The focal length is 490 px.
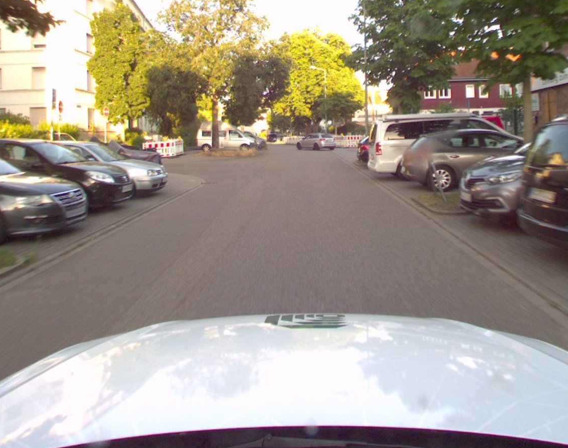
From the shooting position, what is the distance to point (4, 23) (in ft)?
24.8

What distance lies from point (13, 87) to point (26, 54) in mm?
2635

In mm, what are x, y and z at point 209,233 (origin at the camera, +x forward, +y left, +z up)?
(7912, 1155, -111)

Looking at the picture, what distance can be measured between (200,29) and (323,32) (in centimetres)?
4411

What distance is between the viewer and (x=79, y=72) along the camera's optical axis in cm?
3705

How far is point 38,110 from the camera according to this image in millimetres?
36974

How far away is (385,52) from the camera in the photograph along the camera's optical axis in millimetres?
20273

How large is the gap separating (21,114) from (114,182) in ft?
106

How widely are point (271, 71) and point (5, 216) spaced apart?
86.3 feet

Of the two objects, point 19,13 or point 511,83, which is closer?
point 19,13

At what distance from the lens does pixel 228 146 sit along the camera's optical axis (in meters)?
38.0

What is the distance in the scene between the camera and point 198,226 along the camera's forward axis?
28.0ft

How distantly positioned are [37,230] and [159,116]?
42.0 metres

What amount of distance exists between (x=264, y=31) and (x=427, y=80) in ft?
59.6

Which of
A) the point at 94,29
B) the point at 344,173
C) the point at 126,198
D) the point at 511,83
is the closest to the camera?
the point at 511,83

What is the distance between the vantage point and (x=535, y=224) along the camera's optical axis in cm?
527

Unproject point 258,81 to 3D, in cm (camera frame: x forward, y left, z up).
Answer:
(3631, 192, 1078)

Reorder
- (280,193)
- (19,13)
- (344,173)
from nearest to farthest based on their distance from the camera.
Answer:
1. (19,13)
2. (280,193)
3. (344,173)

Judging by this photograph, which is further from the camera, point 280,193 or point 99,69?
point 99,69

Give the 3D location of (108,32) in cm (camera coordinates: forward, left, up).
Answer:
(3272, 1222, 1316)

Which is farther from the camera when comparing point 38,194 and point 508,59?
point 508,59

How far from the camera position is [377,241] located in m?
6.88

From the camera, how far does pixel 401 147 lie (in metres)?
14.2
